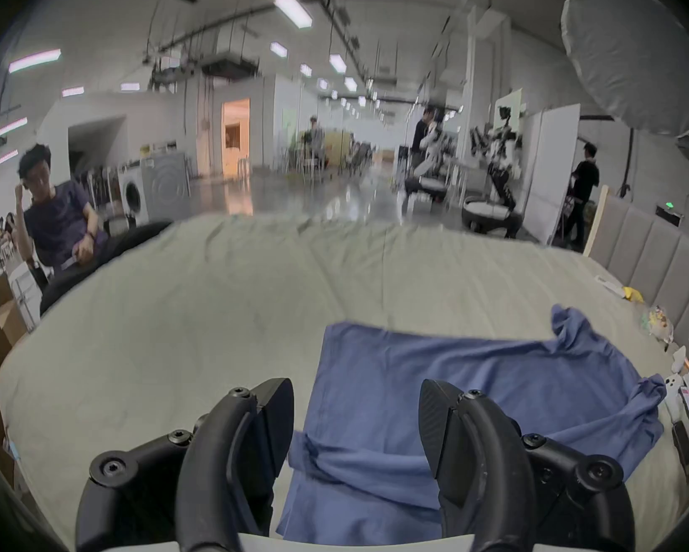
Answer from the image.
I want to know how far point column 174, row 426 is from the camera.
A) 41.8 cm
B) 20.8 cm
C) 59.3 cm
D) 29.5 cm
B
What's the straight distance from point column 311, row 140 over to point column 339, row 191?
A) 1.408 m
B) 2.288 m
B
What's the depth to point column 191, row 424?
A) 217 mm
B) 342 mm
A
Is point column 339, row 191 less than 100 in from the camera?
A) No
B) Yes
A
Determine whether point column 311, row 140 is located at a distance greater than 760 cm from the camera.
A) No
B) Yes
A
